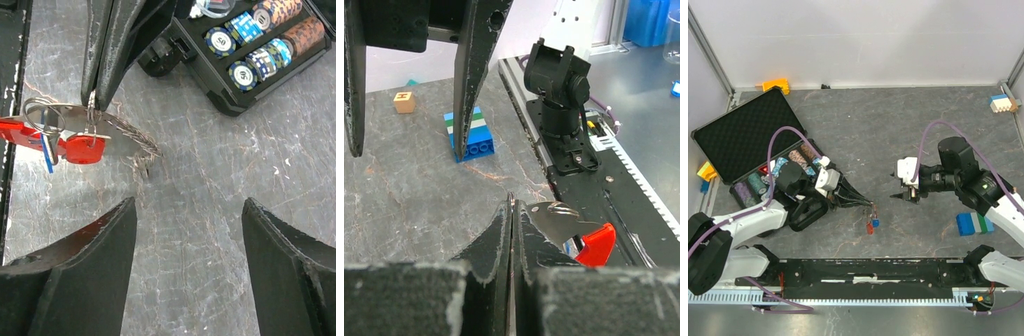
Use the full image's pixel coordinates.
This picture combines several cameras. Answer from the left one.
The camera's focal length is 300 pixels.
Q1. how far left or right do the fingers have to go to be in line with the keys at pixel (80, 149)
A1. The side offset from the fingertips to the keys at pixel (80, 149) works out to 2.6 inches to the left.

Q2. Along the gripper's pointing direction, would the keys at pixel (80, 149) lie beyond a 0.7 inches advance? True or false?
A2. True.

